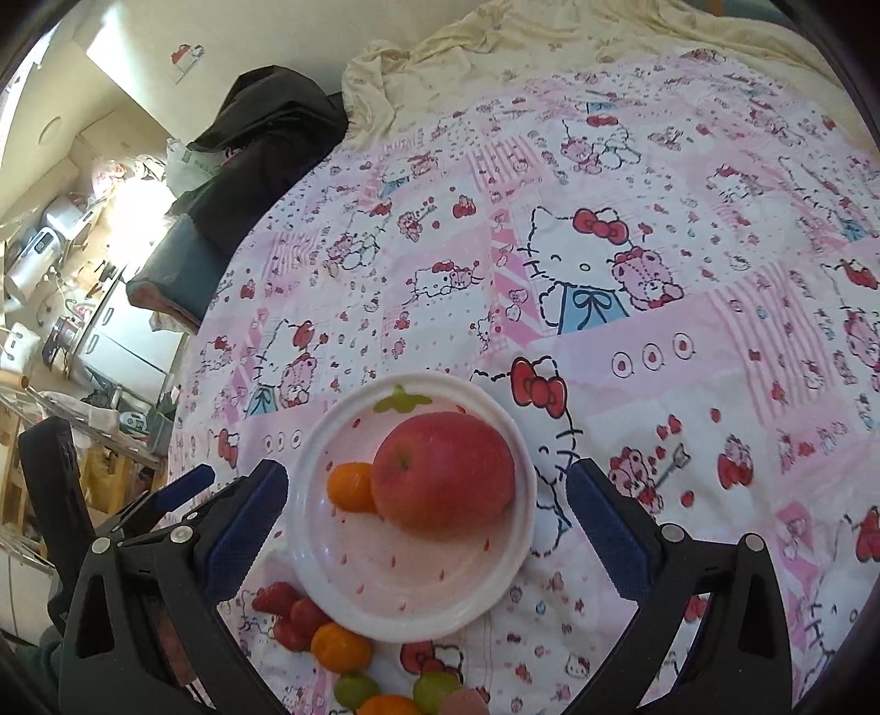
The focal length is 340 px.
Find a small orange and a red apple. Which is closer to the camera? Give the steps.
Small orange: pixel (352, 487), depth ≈ 22.2 cm
Red apple: pixel (443, 476), depth ≈ 16.3 cm
Depths: 16.3 < 22.2
Closer to the camera: red apple
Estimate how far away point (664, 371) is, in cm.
17.1
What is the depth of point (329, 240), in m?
0.450
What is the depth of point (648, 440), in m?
0.162
